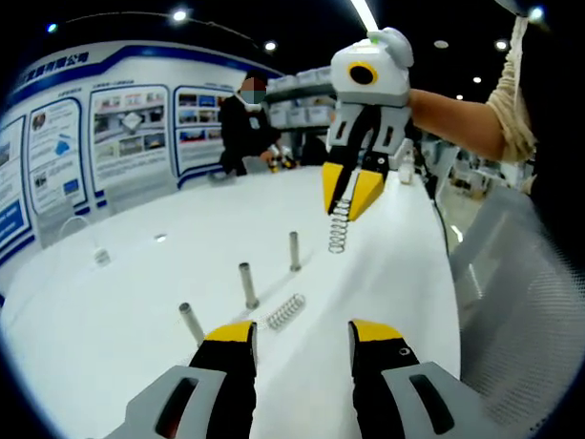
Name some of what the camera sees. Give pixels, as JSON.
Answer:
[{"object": "held spring", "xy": [340, 233]}]

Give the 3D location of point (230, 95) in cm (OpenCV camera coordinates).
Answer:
(-84.8, -168.2, 228.6)

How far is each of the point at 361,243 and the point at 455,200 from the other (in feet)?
14.76

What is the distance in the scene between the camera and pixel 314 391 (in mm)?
119

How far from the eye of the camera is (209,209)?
0.62 m

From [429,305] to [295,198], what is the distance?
1.801ft

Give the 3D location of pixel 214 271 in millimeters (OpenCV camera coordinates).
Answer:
(-123, 80, 293)

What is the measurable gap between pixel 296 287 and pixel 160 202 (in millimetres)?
845

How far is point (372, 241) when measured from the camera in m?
0.36

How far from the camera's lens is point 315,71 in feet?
6.52

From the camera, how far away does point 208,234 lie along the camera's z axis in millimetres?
431

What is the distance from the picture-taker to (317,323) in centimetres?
19.5

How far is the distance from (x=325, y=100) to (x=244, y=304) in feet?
10.14

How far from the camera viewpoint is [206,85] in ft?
6.39

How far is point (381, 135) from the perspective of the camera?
0.17m

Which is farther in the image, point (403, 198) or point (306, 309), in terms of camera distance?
point (403, 198)

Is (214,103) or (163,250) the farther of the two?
(214,103)

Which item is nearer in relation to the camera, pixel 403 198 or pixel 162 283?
pixel 162 283
